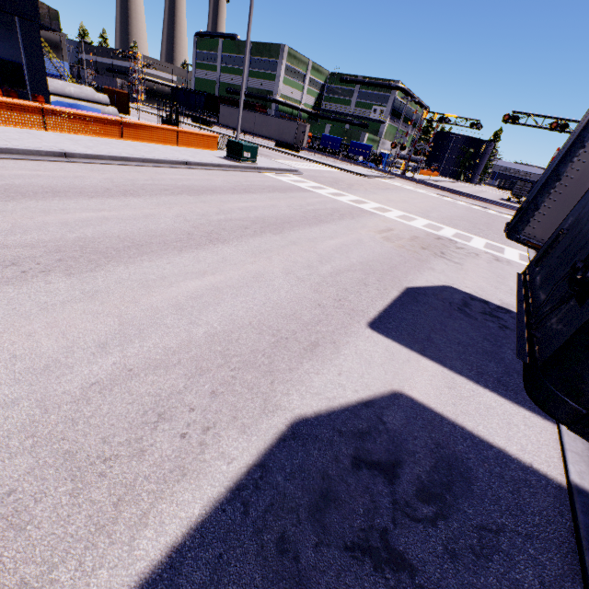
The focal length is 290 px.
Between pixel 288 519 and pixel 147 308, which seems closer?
pixel 288 519

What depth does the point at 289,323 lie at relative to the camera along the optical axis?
4668mm

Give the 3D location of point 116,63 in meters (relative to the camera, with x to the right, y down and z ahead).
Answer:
(-48.30, -62.78, 79.88)

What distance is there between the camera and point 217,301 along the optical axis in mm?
4773

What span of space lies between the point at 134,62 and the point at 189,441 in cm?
10024

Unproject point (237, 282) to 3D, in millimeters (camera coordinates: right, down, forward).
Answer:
(-1047, -213, 5445)

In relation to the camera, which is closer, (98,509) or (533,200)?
(98,509)

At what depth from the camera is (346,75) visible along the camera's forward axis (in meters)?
62.2

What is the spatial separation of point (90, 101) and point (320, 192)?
69.7 ft

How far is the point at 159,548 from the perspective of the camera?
2008 mm

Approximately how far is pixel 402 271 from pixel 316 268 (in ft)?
8.65

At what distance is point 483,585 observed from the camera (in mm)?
2219

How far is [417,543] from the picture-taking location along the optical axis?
7.77ft

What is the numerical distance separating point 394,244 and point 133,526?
32.6 feet

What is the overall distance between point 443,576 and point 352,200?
1621 centimetres

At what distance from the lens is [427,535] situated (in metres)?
2.44

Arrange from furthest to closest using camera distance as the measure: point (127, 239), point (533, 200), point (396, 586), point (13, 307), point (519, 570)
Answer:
point (127, 239), point (533, 200), point (13, 307), point (519, 570), point (396, 586)

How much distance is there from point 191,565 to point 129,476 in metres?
0.82

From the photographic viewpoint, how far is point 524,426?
3.79m

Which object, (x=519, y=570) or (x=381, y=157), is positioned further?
(x=381, y=157)

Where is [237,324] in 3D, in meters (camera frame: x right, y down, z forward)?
(-0.84, 0.44, 4.36)

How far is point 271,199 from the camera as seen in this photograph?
1221cm

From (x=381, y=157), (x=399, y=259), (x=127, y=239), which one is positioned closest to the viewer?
(x=127, y=239)
